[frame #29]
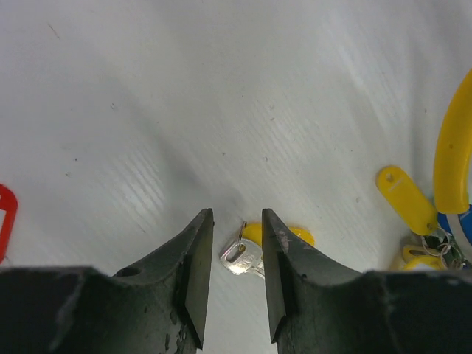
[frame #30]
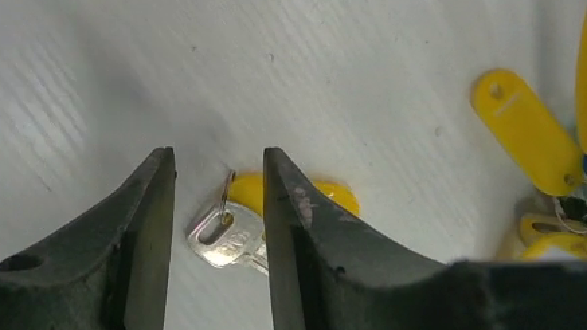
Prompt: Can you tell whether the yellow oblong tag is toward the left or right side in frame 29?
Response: Right

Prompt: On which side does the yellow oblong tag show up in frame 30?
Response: Right

